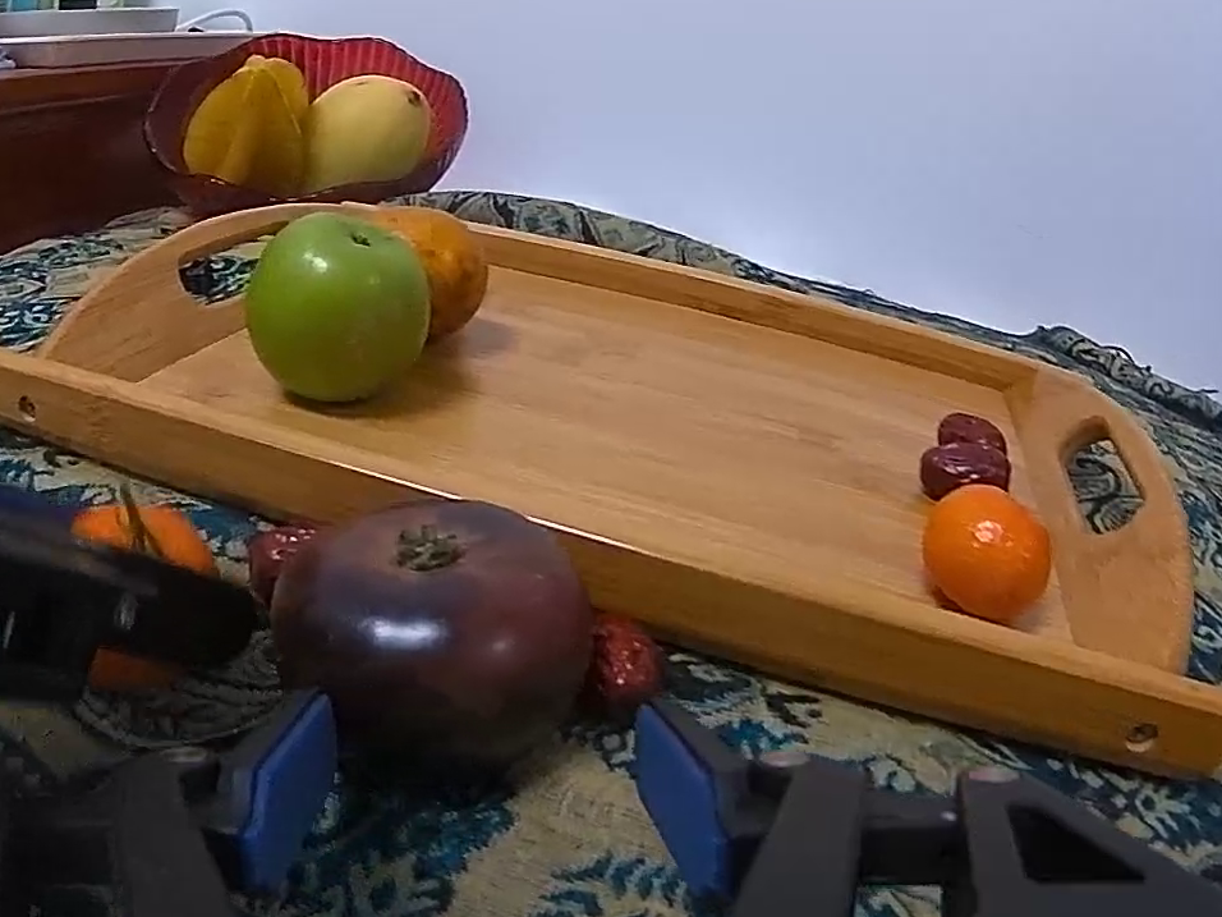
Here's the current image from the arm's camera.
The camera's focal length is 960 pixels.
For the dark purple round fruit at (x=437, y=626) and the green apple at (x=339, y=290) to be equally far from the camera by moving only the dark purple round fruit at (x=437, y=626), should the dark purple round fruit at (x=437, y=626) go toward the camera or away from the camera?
away from the camera
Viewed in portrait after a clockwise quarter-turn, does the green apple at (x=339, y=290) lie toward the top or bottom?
top
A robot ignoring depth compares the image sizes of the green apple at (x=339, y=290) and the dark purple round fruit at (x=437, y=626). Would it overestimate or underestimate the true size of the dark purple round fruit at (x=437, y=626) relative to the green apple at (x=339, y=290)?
overestimate
